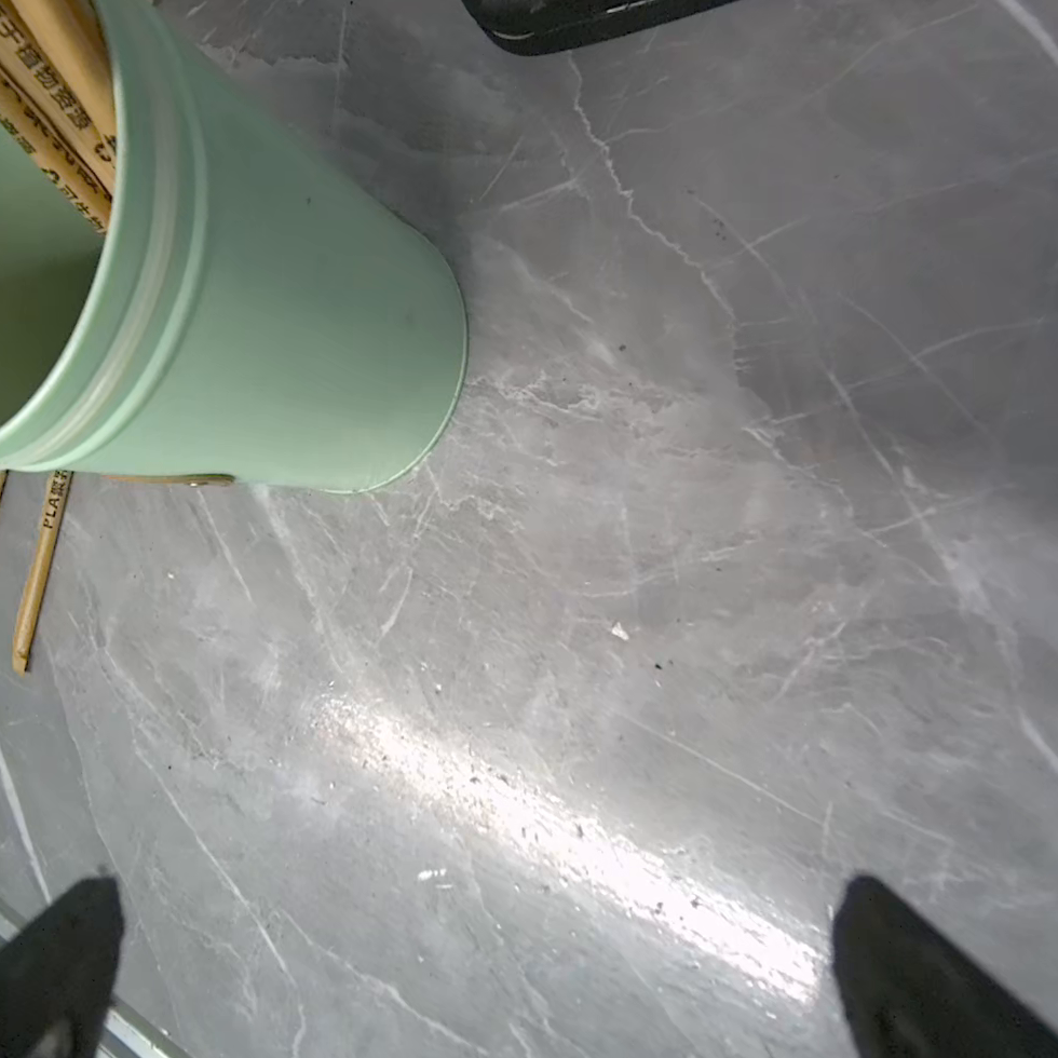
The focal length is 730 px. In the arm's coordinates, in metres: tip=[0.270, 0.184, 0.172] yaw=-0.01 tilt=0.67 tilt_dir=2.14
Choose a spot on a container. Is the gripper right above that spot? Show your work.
Container: pixel (239, 340)
Going straight down, the gripper lands at: (648, 709)
Gap right in the image ≈ -0.070 m
Gap up in the image ≈ 0.090 m
Image right, in the arm's axes = (cos(yaw), sin(yaw)) = (cos(-0.01), sin(-0.01)) = (1.000, -0.010)
Image up, in the arm's axes = (-sin(yaw), cos(yaw)) = (0.010, 1.000)
Move = gap right × image right + gap up × image up = -0.070 × (1.000, -0.010) + 0.090 × (0.010, 1.000) = (-0.069, 0.091) m
New position = tip + move = (0.270, 0.184) + (-0.069, 0.091) = (0.201, 0.275) m
Length of the move = √((-0.069)² + 0.091²) = 0.114 m
Lined up (within 0.02 m)? 0.114 ≥ 0.02, so no
